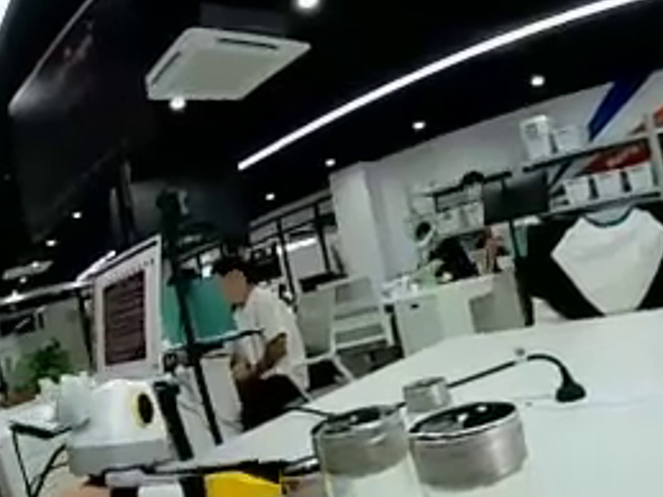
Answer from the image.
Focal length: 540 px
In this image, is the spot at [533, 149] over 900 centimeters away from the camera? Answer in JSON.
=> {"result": false}
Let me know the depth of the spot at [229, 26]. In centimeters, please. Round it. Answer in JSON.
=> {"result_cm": 301}
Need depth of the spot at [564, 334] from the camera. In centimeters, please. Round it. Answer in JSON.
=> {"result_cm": 101}
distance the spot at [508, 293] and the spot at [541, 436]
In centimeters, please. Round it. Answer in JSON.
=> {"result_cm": 376}
